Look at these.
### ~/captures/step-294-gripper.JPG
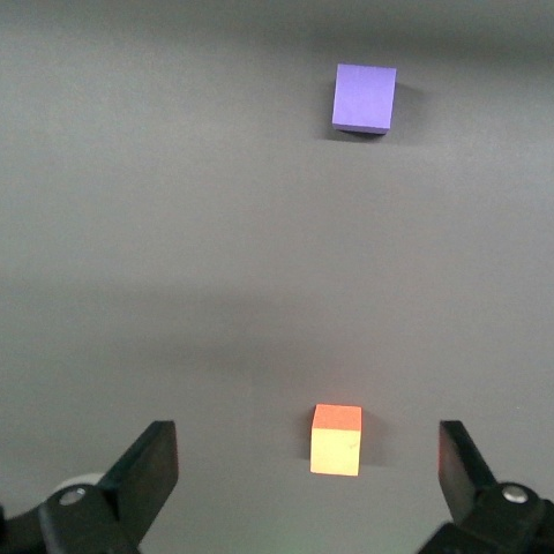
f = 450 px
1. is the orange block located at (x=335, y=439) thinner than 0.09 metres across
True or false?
true
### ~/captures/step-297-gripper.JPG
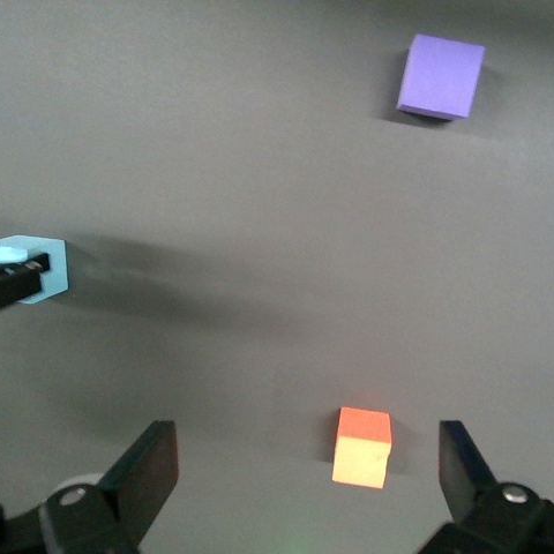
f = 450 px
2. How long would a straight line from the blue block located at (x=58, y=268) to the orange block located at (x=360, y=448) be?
0.409 metres
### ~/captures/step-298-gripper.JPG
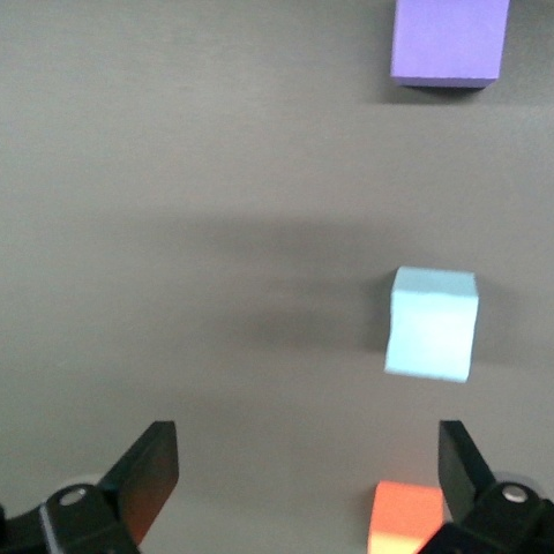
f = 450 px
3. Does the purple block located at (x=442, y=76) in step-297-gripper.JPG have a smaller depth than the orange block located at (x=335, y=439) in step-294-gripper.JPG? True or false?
true
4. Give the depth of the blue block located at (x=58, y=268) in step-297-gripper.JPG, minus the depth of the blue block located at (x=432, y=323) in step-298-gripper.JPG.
0.211 metres
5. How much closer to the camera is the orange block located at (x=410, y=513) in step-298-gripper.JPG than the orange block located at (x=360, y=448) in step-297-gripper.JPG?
0.110 metres
